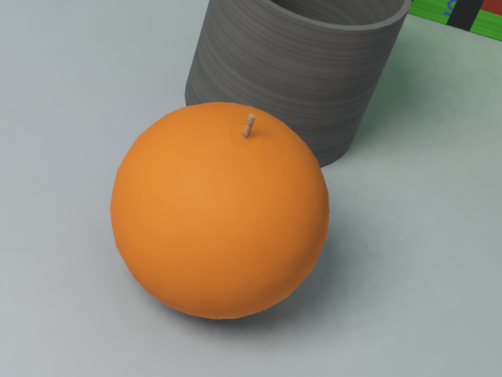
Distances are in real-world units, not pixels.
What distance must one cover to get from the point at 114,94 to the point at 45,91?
32 millimetres

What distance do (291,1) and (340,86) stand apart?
0.262 ft

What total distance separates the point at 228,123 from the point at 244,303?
65mm

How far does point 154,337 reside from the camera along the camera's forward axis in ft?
1.419

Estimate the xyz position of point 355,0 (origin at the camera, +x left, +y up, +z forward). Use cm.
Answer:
(-4.9, 8.7, 53.6)

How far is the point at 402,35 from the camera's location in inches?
24.35

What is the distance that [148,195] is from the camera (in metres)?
0.402

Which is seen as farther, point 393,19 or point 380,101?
point 380,101

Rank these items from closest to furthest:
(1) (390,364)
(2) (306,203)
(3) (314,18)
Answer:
(2) (306,203), (1) (390,364), (3) (314,18)

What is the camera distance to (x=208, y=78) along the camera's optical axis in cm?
50.7

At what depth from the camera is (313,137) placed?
506 millimetres

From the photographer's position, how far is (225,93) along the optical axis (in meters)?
0.500

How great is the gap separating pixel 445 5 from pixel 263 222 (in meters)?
0.275

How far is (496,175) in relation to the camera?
554 mm

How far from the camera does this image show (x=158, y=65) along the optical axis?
0.548 m

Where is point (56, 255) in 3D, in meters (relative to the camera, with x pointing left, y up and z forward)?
(0.076, -0.026, 0.449)

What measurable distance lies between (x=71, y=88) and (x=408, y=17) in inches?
8.16

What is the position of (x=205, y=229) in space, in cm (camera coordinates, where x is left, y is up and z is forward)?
(1.5, -1.4, 39.5)

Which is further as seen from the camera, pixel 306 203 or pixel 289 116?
pixel 289 116

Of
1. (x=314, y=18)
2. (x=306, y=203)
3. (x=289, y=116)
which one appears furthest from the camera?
(x=314, y=18)

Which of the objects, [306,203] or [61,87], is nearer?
[306,203]

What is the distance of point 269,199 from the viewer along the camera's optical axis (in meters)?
0.399
